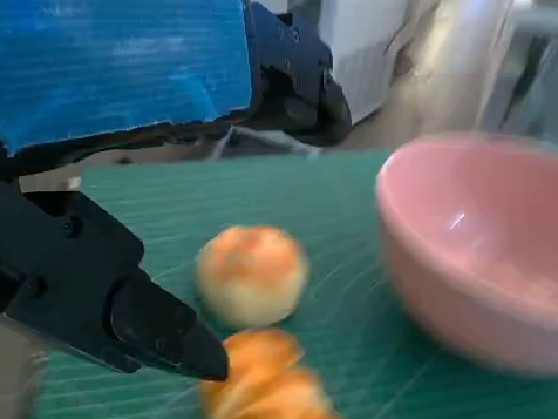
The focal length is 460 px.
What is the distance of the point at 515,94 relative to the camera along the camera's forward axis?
1139 millimetres

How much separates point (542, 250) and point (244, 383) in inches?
10.50

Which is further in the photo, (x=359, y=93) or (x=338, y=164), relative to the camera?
(x=359, y=93)

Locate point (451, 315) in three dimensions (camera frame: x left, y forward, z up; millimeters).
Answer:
(-96, 262, -58)

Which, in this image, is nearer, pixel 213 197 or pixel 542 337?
pixel 542 337

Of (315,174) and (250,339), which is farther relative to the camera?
(315,174)

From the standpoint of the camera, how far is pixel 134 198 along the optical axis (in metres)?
0.433

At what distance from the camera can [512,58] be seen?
116.2 centimetres

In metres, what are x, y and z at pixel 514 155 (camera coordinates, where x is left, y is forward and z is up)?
(-0.191, 0.380, 0.044)

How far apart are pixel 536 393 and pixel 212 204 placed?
0.952 ft

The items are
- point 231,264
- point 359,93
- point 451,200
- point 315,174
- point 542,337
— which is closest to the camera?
point 542,337

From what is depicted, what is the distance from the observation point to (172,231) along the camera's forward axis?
0.401 metres

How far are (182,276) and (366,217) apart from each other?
0.612 ft

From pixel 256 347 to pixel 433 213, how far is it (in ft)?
0.655

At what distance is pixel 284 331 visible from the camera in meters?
0.328

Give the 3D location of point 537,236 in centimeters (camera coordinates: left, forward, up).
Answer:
(-20.7, 37.8, -2.1)

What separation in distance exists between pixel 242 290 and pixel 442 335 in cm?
12.7

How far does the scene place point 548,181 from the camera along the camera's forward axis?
37.3cm

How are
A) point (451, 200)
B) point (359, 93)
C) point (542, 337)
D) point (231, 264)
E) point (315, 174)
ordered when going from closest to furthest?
point (542, 337), point (231, 264), point (451, 200), point (315, 174), point (359, 93)

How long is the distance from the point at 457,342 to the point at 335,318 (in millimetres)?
89

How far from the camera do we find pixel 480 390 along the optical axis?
0.308 metres

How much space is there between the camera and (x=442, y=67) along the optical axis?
103.64 inches

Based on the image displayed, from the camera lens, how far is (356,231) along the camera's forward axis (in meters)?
0.428
